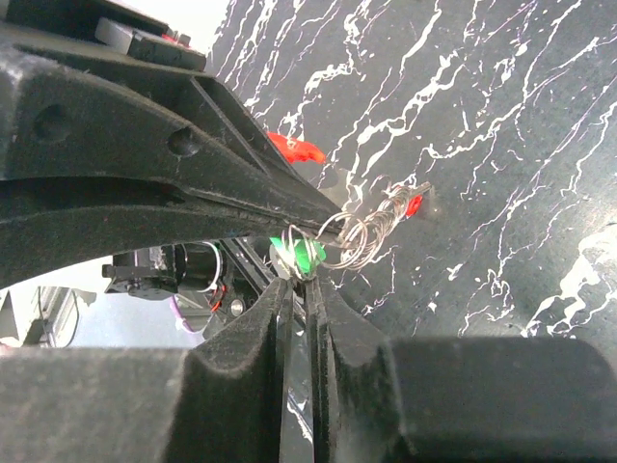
- The surface at (340, 222) is further than the surface at (61, 22) by how much?
- ~5.2 cm
- Find the distance between the surface at (539, 29) and the camera.
- ~29.3 cm
- What is the depth value of the surface at (107, 181)?
- ~9.9 cm
- Figure out whether the surface at (217, 266) or the surface at (547, 208) is nearer the camera.
- The surface at (547, 208)
- I'm wondering how far the surface at (217, 266) is from the surface at (107, 181).
- ~37.7 cm
- what depth is the surface at (146, 77) at
- ~10.6 cm
